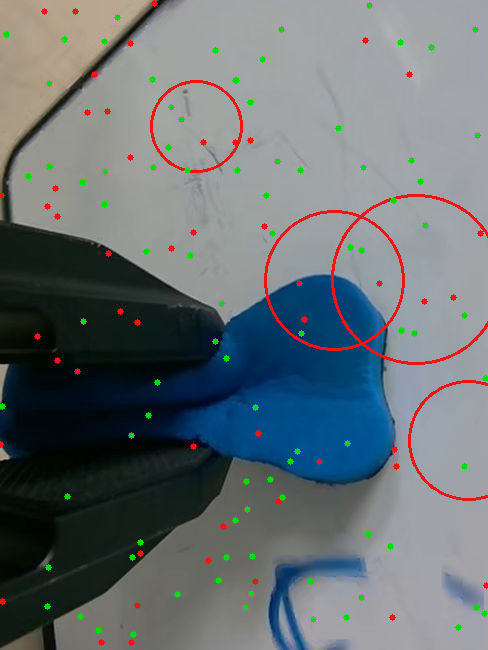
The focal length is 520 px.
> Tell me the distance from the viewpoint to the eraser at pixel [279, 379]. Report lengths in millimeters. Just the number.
88
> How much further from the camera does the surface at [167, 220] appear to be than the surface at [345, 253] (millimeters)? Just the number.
32
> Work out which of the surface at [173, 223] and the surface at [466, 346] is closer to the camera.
surface at [466, 346]
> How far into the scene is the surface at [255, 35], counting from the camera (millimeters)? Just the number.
126
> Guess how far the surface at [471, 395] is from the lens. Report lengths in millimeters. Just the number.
85
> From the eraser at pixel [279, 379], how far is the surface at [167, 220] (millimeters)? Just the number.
65
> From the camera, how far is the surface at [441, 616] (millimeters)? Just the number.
82
